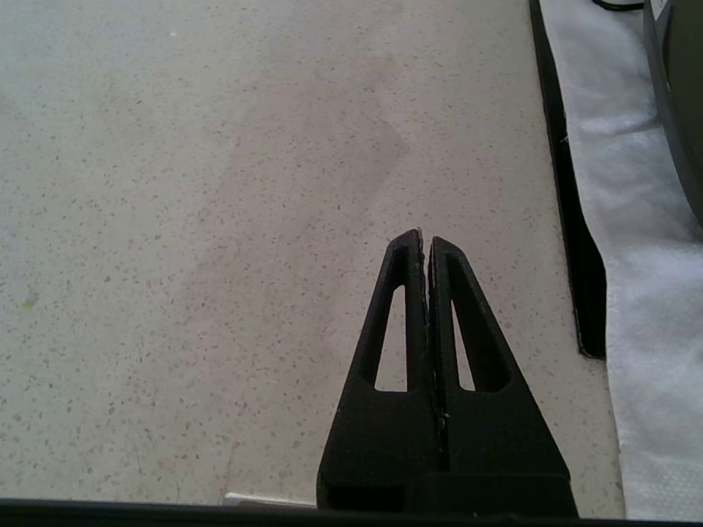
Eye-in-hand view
> How far does the spot at (79, 248) lie from the point of view of this shot in mm? Return JSON.
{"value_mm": 366}
> Camera-to-spot at (590, 97) range in mm? Return JSON.
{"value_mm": 414}
> distance the spot at (79, 248) and the spot at (590, 97)
(in mm) Return JSON.
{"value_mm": 442}
> Judging from the image, how far is the spot at (1, 378) from the spot at (627, 142) in mm? Return JSON.
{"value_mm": 491}
> What's the depth to the spot at (187, 194) in mm? Return JSON.
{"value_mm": 392}
> Please tell me the depth of the spot at (1, 378) as seen from the camera. (in mm) Return JSON.
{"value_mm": 314}
